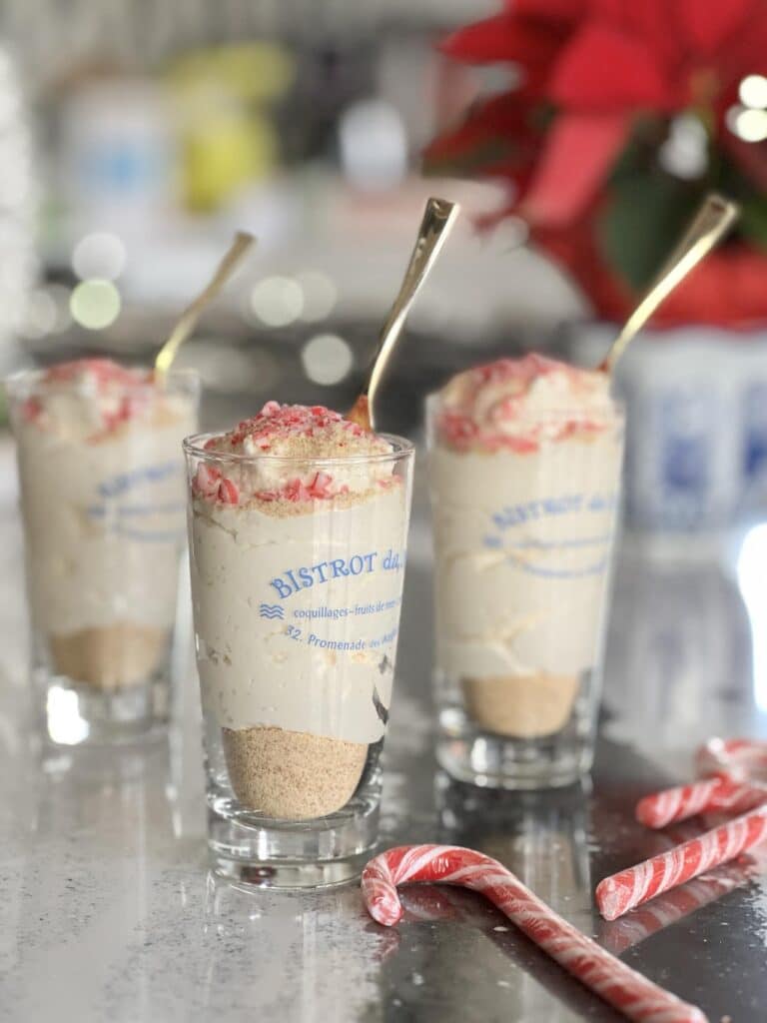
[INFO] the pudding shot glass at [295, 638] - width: 4.3 cm
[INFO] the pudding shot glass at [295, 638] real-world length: 10.5 cm
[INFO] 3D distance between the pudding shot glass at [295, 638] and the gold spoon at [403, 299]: 8.7 cm
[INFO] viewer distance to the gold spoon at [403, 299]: 55.8 cm
